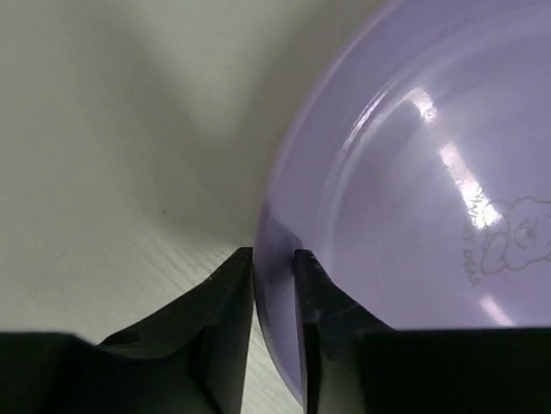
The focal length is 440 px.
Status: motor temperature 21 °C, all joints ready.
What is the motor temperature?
The motor temperature is 21 °C.

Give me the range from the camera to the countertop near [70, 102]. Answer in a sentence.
In this image, the depth of the countertop near [70, 102] is roughly 13.5 cm.

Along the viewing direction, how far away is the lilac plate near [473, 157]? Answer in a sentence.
The camera sees the lilac plate near [473, 157] at a depth of 14.7 cm.

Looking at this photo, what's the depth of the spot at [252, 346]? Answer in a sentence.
Seen from the camera, the spot at [252, 346] lies at a depth of 17.4 cm.

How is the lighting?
Dim, with bright reflections

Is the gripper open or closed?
Slightly open, around the rim

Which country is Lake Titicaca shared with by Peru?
Peru shares Lake Titicaca with Bolivia.

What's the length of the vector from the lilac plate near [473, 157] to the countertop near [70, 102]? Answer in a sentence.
In the real scene, the lilac plate near [473, 157] and the countertop near [70, 102] are separated by 13.2 cm, point to point.

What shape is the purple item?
Round

